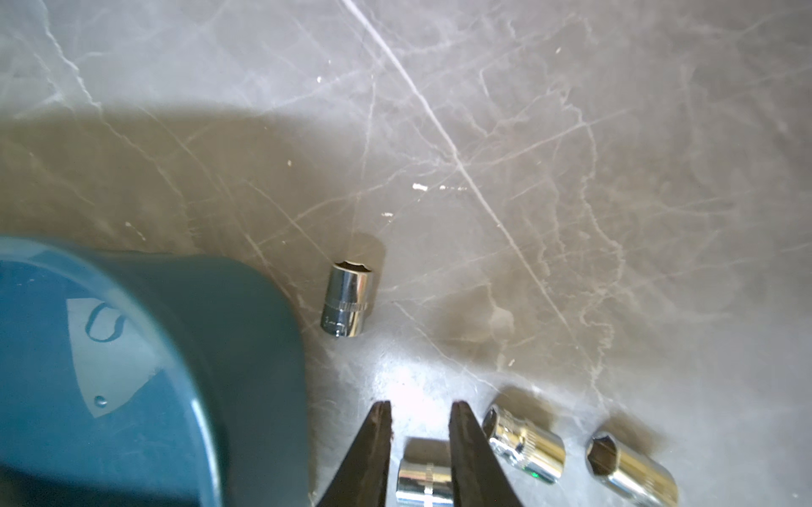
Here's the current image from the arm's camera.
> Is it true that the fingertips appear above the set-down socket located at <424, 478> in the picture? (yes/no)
Yes.
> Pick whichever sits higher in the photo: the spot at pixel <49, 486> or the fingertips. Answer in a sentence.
The fingertips are higher in the photo.
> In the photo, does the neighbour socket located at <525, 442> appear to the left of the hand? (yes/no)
no
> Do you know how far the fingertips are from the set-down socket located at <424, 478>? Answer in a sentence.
The set-down socket located at <424, 478> sits 51mm from the gripper's fingertips.
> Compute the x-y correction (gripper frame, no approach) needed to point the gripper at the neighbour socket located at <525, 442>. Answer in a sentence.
The alignment correction needed for the neighbour socket located at <525, 442> in the end effector's frame is 44mm right and 23mm down.
